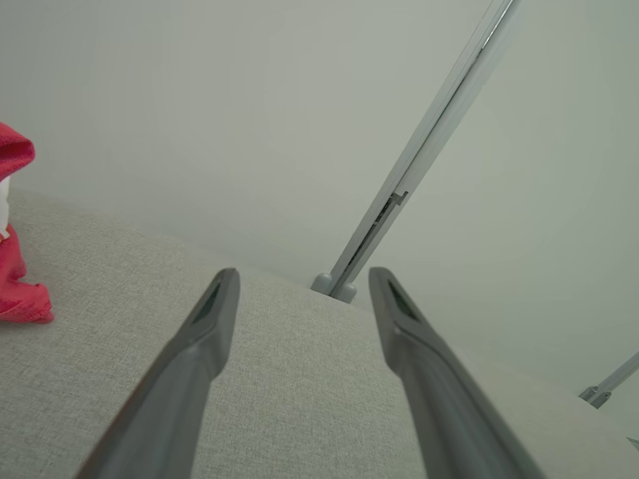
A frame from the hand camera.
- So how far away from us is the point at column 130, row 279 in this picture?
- 0.307 meters
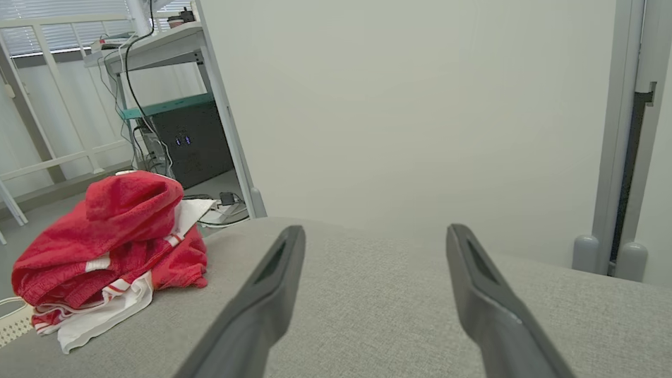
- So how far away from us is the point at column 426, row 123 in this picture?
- 0.710 meters
